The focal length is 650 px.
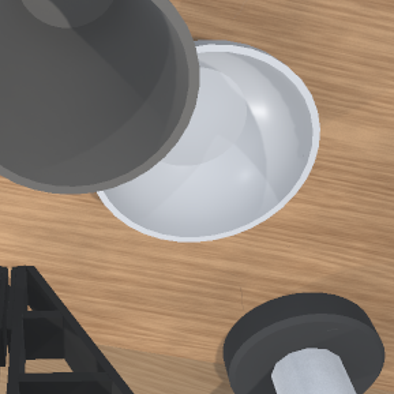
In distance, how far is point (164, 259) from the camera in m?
0.368

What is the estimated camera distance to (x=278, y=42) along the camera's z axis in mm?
304

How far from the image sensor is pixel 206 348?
16.32 inches

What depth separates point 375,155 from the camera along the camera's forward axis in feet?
1.149

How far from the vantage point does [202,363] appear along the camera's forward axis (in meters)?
0.427

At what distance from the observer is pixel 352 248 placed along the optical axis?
0.384 metres

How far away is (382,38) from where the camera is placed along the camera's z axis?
12.32 inches

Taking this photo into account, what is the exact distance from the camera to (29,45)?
0.250m
